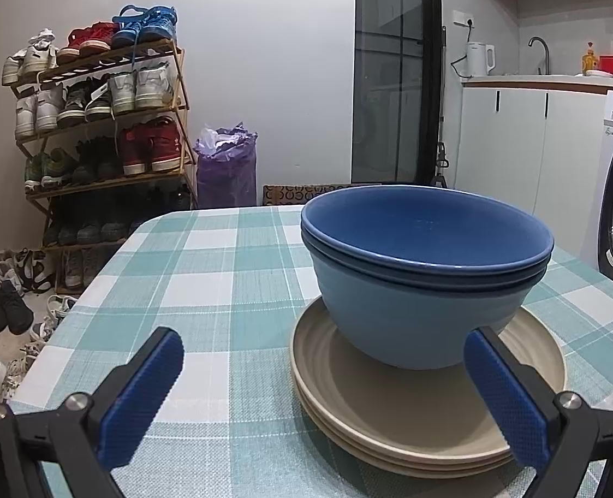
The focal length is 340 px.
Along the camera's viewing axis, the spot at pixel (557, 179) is 1205 millimetres out.
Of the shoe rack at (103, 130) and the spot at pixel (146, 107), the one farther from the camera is the shoe rack at (103, 130).
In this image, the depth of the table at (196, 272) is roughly 393 millimetres.
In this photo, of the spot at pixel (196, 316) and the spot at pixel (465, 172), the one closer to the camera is the spot at pixel (196, 316).
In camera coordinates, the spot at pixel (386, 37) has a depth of 1720 millimetres.
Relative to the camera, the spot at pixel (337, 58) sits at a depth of 1158 millimetres.
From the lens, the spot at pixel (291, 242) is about 482 millimetres away.
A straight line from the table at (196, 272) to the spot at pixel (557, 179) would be 1561 millimetres long.
